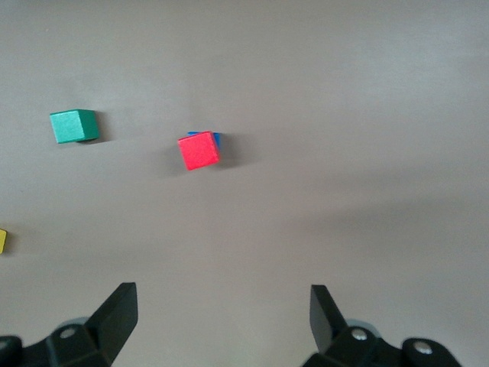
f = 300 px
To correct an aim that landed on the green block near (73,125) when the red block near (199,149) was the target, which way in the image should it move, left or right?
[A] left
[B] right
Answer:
[B]
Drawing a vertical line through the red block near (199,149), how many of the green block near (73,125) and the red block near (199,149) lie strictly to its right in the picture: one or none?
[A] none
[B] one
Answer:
[A]
